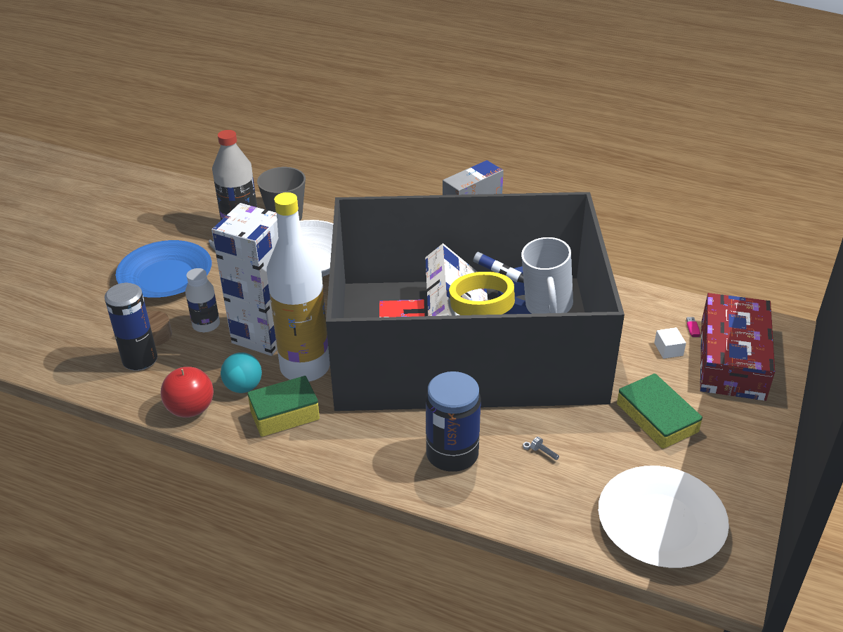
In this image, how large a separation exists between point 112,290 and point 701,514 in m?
0.875

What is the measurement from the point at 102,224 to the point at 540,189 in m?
1.589

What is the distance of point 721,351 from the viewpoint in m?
1.444

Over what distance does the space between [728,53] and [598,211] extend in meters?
1.222

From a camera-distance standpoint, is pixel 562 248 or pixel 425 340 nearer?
pixel 425 340

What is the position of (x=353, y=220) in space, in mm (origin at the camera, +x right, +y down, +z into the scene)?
(-109, -151, 1584)

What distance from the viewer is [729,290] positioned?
268.1 cm

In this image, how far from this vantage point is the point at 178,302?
5.369 ft

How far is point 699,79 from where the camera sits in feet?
11.861

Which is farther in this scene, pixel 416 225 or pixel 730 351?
pixel 416 225

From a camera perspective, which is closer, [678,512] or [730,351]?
[678,512]

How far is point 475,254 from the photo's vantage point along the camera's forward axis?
5.230 ft

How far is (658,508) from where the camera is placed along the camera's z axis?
1297 mm

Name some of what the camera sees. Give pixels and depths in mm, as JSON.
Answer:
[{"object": "plug", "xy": [693, 327], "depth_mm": 1565}, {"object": "block", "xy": [669, 343], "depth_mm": 1506}]

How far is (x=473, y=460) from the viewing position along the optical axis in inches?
53.11

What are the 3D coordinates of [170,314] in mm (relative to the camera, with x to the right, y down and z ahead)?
(-406, -2, 1612)

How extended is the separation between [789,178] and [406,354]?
2.136m

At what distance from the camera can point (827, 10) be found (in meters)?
4.054
